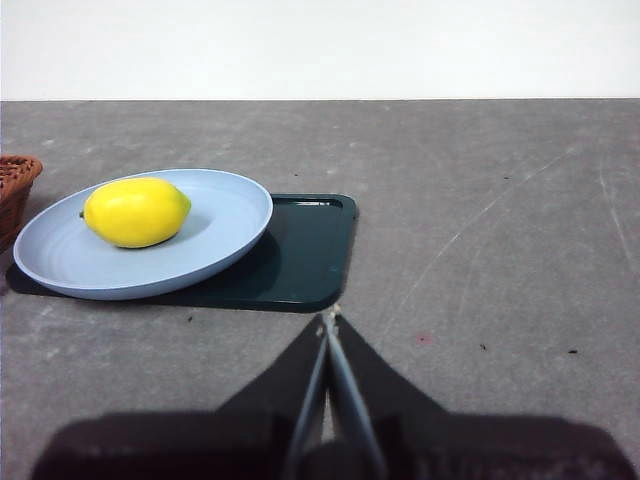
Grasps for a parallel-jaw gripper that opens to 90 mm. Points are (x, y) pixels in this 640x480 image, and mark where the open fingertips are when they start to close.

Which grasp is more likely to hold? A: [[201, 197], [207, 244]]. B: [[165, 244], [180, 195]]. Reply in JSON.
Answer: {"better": "B", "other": "slips"}

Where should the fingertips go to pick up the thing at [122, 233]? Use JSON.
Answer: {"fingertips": [[80, 221], [195, 213]]}

